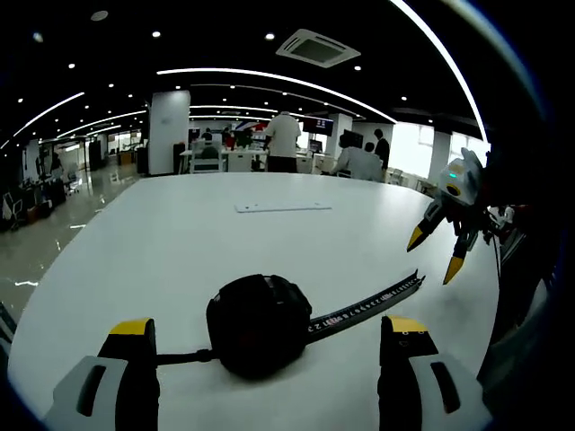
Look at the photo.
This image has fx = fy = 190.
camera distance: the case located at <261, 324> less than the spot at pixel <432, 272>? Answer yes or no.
yes
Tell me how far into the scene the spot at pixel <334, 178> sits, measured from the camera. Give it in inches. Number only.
43.4
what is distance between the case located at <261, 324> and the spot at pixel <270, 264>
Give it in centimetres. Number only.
16.9
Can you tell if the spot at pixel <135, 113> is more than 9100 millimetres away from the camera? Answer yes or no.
no
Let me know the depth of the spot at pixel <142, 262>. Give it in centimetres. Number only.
24.9
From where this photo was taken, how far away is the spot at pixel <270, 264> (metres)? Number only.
0.291
